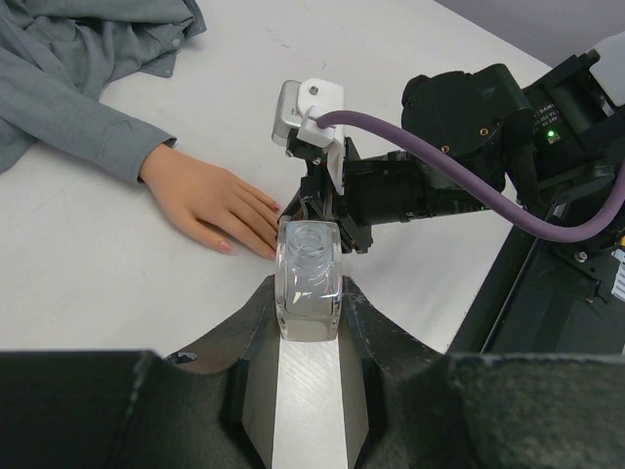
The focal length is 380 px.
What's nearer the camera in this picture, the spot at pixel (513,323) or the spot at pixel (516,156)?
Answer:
the spot at pixel (516,156)
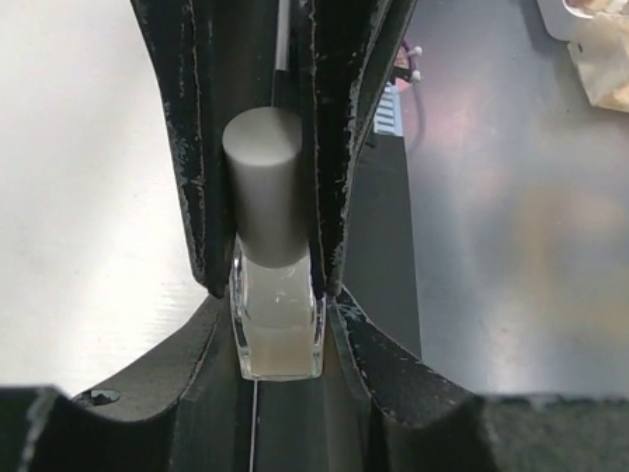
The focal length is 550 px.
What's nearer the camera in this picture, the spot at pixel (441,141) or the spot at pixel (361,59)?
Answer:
the spot at pixel (361,59)
